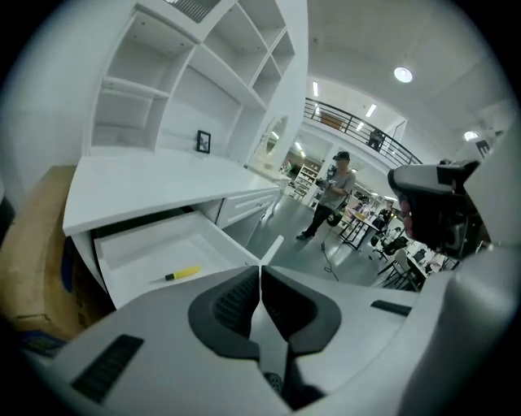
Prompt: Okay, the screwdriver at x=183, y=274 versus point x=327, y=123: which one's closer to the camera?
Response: the screwdriver at x=183, y=274

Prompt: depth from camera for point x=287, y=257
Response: roughly 5.2ft

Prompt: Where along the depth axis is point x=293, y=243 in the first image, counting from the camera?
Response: roughly 6.4ft

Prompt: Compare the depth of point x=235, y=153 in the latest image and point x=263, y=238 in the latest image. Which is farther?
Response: point x=263, y=238 in the latest image

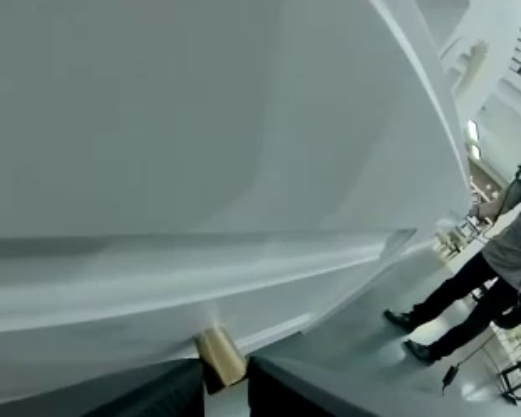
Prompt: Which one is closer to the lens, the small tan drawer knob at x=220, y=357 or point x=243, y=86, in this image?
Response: point x=243, y=86

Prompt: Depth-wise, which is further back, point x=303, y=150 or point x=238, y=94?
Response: point x=303, y=150

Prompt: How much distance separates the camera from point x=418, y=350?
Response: roughly 4.8ft

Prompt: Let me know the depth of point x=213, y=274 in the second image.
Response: roughly 0.3ft

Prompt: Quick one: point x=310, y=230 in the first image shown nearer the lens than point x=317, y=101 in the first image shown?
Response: yes

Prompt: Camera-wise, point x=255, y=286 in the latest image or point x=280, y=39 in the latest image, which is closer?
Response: point x=280, y=39 in the latest image

